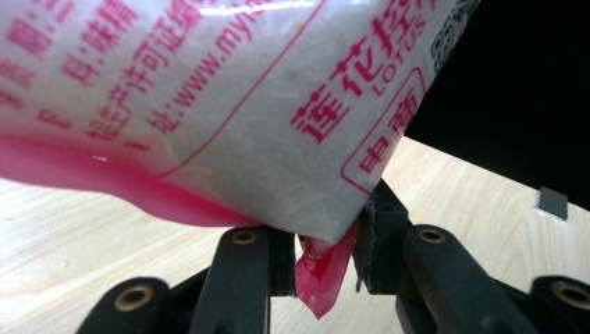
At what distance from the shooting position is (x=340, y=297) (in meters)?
0.16

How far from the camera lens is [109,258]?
157 mm

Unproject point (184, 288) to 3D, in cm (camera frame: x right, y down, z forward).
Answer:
(-2.4, 2.6, 6.5)

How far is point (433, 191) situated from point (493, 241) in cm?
5.8

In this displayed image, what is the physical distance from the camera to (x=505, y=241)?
214 mm

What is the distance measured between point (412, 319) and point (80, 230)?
17.8 cm

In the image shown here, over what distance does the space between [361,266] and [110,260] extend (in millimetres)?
136

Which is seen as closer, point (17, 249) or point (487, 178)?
point (17, 249)

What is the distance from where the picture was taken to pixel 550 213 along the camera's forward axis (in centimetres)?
25.1

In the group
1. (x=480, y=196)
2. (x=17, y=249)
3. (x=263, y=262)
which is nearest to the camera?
(x=263, y=262)

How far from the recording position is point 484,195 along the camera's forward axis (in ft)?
0.85

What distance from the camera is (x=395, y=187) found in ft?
0.82

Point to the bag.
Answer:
(278, 138)

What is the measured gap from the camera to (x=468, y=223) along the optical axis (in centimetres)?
22.5

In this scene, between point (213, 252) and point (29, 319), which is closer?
point (29, 319)

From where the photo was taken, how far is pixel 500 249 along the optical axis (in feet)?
0.68

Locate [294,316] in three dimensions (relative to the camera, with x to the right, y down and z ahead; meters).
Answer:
(0.000, 0.072, 0.145)

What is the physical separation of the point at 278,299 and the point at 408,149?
0.722 feet
